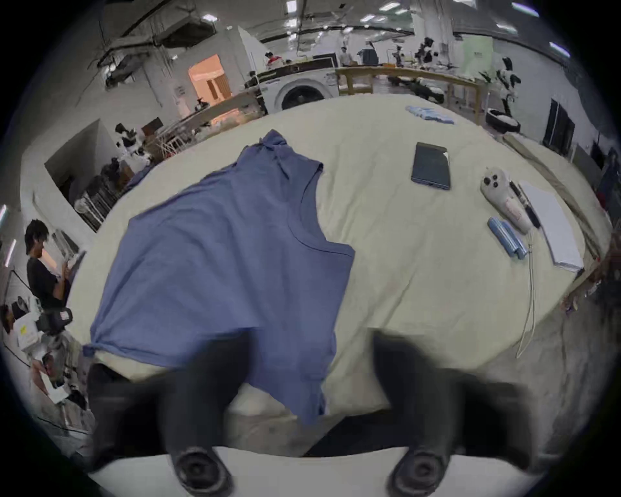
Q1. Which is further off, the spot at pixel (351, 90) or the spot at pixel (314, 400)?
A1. spot at pixel (351, 90)

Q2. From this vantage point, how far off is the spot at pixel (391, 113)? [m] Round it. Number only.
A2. 0.51

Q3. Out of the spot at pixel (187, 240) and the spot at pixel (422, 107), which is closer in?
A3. spot at pixel (187, 240)

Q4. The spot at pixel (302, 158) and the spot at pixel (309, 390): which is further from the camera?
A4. spot at pixel (302, 158)

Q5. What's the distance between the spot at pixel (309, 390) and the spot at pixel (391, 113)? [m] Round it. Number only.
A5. 0.78

